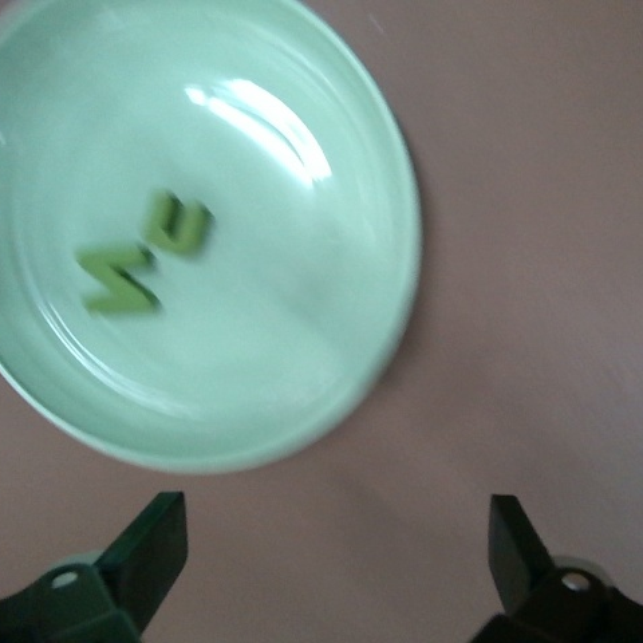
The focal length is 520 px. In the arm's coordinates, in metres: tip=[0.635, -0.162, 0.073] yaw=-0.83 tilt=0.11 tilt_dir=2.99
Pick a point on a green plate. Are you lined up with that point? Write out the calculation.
Green plate: at (90, 106)
Spot straight below the gripper: (361, 436)
Gap right in the picture ≈ -0.109 m
Gap up in the picture ≈ 0.146 m
Picture right, in the arm's axes = (cos(yaw), sin(yaw)) = (cos(-0.83), sin(-0.83)) = (0.675, -0.738)
Picture up, in the arm's axes = (-sin(yaw), cos(yaw)) = (0.738, 0.675)
Move = gap right × picture right + gap up × picture up = -0.109 × (0.675, -0.738) + 0.146 × (0.738, 0.675) = (0.034, 0.179) m
Goal = tip + move = (0.635, -0.162) + (0.034, 0.179) = (0.669, 0.017) m
Length of the move = √(0.034² + 0.179²) = 0.182 m
Lined up (within 0.02 m)? 0.182 ≥ 0.02, so no
